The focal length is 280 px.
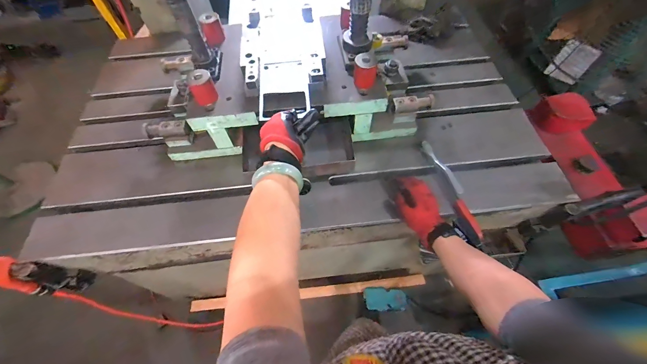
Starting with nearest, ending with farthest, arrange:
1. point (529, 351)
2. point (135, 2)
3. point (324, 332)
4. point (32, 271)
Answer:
point (529, 351)
point (32, 271)
point (135, 2)
point (324, 332)

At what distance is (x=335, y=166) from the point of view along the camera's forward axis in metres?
0.569

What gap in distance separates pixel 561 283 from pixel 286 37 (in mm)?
952

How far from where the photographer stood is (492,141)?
0.766 metres

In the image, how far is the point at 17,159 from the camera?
4.657ft

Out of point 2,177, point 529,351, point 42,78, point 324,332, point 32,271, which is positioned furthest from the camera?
point 42,78

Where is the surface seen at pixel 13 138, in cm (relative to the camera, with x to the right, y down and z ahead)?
(-164.4, -22.9, 147.1)

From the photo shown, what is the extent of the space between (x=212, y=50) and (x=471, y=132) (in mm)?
702

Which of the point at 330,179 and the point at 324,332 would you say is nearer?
the point at 330,179

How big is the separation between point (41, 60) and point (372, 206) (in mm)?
2453

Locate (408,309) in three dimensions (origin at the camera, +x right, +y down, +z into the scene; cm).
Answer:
(38.0, 57.0, 123.9)

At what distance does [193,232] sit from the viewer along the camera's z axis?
2.049 ft

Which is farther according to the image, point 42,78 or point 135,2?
point 42,78

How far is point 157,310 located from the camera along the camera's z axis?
1019mm

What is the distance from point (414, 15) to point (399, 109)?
17.91 inches

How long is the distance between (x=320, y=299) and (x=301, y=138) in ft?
2.987

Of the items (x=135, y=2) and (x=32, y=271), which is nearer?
(x=32, y=271)

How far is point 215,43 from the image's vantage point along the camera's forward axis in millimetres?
693

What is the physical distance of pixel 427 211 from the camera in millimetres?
563

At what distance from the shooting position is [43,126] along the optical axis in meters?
1.596

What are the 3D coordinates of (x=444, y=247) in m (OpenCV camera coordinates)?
(0.215, 0.117, 0.493)

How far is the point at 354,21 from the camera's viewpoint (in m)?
0.607

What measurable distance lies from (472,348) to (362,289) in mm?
1044
